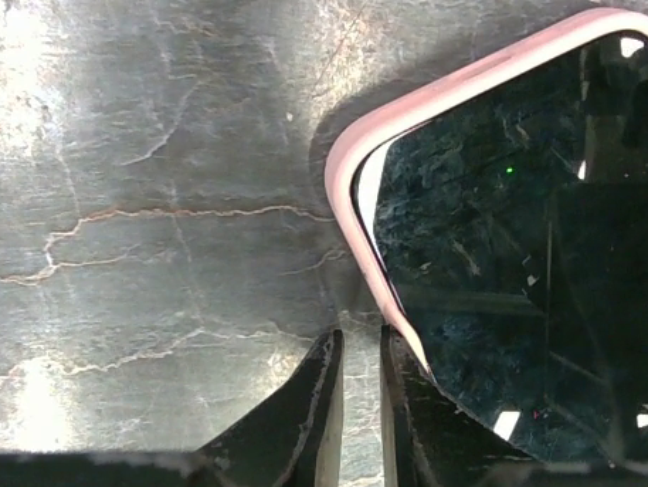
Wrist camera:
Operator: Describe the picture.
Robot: A dark gripper is at the edge of a phone in a pink case, lying on a grey marbled surface with brown and white veins.
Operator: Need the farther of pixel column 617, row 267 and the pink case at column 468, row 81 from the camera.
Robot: Pixel column 617, row 267
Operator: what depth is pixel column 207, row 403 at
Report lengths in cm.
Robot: 15.1 centimetres
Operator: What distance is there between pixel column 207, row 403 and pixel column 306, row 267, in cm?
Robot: 4.4 centimetres
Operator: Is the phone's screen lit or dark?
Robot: The screen is dark, with some reflections on it.
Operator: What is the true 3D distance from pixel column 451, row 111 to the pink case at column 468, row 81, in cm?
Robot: 0.7 centimetres
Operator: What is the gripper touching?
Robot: The edge of a pink phone case
